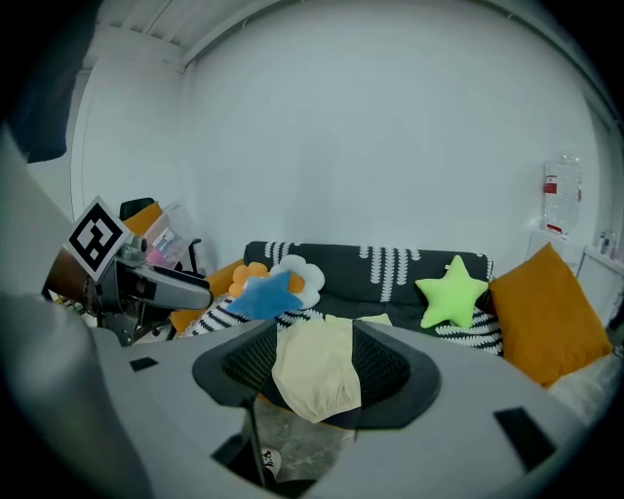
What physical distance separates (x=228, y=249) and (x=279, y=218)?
57.2 centimetres

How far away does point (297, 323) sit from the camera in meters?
0.587

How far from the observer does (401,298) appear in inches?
25.77

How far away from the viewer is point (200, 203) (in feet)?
3.500

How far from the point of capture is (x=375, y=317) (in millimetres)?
609

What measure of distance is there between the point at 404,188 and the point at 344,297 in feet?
2.061

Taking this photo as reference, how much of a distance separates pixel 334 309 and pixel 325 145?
0.822m

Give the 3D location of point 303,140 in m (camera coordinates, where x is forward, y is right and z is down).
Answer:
(0.676, -0.054, -0.568)

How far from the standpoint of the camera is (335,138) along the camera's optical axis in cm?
62.8

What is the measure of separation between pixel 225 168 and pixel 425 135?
1213 mm

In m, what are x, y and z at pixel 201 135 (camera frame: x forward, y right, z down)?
(0.850, -0.924, -0.922)

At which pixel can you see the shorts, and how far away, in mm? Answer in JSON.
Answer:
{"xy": [317, 366], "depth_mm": 400}

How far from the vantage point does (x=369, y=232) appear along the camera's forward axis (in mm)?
731

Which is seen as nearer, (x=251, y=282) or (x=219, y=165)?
(x=251, y=282)

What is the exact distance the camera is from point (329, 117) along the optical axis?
1.956ft

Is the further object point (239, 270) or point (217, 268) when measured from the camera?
point (217, 268)

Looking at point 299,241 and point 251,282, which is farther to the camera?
point 299,241

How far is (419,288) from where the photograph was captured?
1.928 ft
